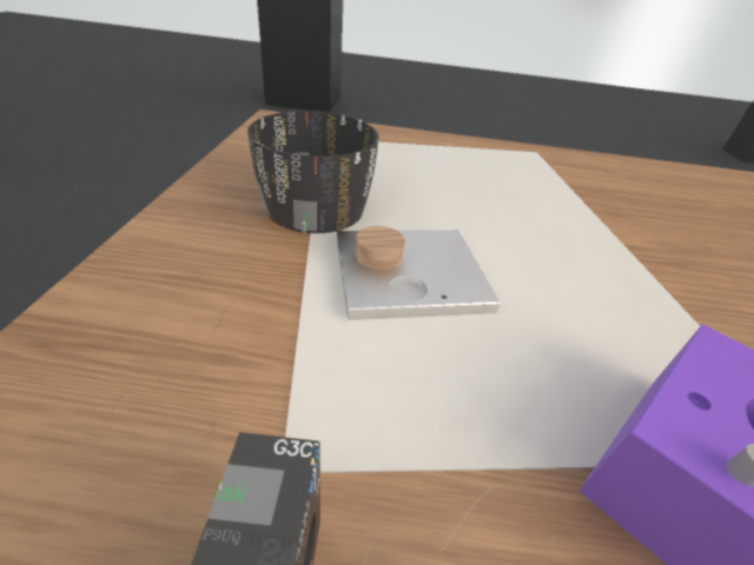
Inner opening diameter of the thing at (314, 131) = 0.107 m
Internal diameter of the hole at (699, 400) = 0.010 m
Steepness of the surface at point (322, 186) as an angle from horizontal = 85 deg
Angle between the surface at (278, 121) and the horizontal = 89 deg
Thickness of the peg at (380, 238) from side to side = 0.037 m
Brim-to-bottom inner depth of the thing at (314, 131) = 0.066 m
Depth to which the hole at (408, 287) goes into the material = 0.005 m
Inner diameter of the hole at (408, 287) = 0.029 m
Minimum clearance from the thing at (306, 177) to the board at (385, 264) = 0.011 m
